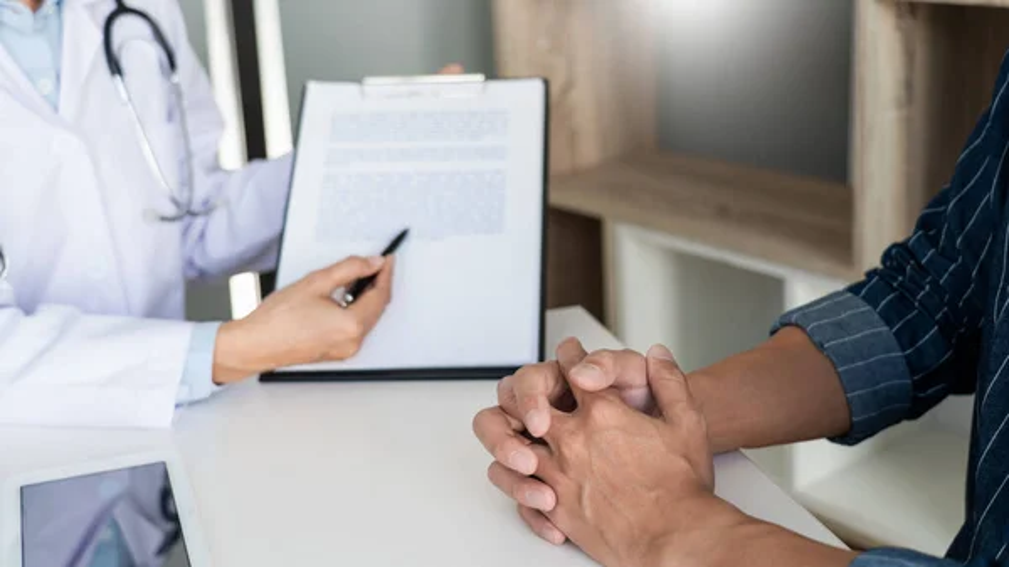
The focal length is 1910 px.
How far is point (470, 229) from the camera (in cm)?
176.6
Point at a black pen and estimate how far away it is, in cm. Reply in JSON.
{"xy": [370, 280], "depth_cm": 175.6}
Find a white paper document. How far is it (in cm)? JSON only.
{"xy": [443, 207], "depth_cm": 177.8}
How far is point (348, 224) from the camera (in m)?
1.789
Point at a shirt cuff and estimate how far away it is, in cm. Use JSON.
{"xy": [858, 360], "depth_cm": 164.0}
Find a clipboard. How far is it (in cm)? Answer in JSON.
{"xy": [537, 256], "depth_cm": 174.9}
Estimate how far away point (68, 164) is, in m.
1.849
